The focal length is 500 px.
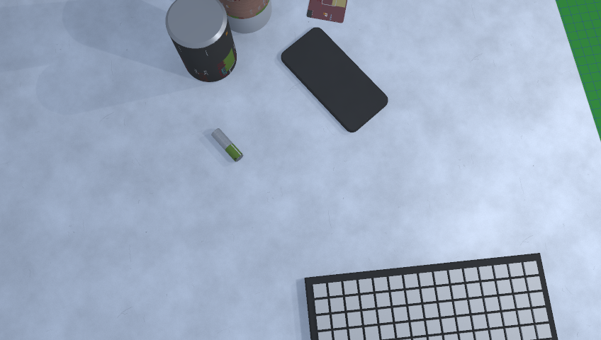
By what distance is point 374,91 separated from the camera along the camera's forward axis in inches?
26.84

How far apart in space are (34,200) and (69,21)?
0.260m

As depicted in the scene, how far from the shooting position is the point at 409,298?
61.2 cm

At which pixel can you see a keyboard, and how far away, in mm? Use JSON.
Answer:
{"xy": [435, 302], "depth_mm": 614}

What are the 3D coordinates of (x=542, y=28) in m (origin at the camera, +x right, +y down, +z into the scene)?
(0.348, -0.204, 0.714)

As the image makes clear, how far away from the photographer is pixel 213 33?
23.14 inches

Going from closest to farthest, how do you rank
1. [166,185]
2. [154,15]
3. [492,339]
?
[492,339]
[166,185]
[154,15]

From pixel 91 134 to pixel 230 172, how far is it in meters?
0.197

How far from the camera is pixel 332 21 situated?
28.11 inches

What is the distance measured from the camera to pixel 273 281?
0.632 meters

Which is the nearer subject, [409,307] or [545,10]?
[409,307]

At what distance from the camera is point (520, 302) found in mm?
612

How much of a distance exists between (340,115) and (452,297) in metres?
0.274

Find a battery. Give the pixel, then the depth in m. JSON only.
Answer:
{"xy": [227, 144], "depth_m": 0.657}

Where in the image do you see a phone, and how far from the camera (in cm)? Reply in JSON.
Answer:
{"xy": [334, 79], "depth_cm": 68.5}

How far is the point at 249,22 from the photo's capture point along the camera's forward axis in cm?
68.1

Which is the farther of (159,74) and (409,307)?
(159,74)

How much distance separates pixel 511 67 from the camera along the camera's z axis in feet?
2.298

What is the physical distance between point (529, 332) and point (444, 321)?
10.4cm

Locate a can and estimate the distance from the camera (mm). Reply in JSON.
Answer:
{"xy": [202, 38], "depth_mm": 586}

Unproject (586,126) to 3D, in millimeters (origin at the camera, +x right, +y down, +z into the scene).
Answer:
(393, -60, 682)
